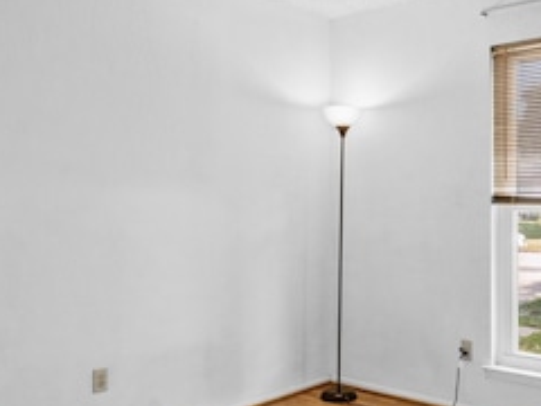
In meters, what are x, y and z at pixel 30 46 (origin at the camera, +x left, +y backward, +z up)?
(1.03, -3.36, 0.70)

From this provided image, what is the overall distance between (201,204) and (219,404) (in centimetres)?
113

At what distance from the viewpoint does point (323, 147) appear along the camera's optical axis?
4.59m

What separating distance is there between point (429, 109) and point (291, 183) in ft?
3.21

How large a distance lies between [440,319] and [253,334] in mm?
1108

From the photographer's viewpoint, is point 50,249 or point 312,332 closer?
point 50,249

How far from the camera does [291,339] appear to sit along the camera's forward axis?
441 centimetres

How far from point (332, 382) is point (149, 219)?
171 centimetres

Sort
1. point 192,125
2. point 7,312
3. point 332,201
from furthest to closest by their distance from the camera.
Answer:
point 332,201
point 192,125
point 7,312

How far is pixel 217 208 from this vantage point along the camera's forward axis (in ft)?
13.2

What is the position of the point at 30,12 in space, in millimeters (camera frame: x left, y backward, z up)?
(1032, -3357, 849)

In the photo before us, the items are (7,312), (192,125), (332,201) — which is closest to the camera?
(7,312)

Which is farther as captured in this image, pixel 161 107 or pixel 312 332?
pixel 312 332

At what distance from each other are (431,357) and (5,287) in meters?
2.27

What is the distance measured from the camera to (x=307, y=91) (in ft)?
14.8

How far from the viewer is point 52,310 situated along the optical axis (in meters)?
3.43

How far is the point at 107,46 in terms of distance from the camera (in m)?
3.60

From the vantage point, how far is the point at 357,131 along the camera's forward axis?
14.7ft

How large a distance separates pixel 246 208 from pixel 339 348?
104 centimetres

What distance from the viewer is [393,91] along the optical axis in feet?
14.0

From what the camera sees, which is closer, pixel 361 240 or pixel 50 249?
pixel 50 249

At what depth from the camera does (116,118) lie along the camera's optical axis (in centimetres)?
363

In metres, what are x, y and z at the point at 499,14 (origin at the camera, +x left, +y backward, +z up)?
(-1.27, -3.70, 1.05)
